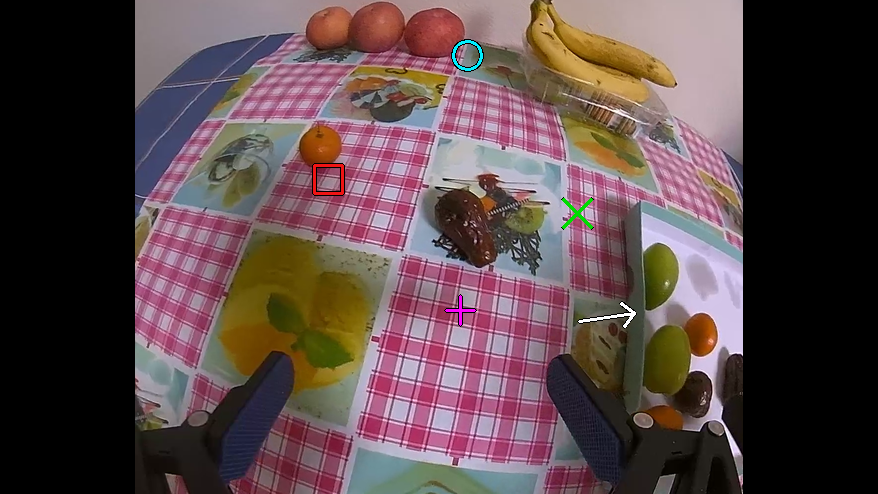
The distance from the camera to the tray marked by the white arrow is 0.184 m.
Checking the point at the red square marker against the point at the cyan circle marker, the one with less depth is the point at the red square marker.
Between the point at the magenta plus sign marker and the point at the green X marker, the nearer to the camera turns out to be the point at the magenta plus sign marker.
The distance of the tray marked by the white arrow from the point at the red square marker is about 0.257 m.
